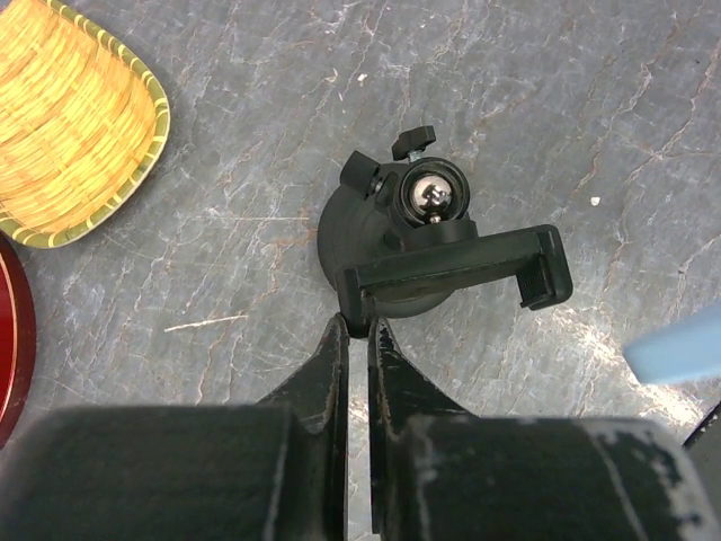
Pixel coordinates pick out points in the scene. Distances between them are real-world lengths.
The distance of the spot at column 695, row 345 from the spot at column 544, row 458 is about 0.095 meters.
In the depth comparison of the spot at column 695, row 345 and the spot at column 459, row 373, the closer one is the spot at column 695, row 345.
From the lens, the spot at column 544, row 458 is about 0.032 meters away.
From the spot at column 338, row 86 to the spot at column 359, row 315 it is 0.275 meters.
